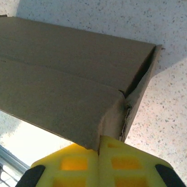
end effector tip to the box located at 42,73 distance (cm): 6
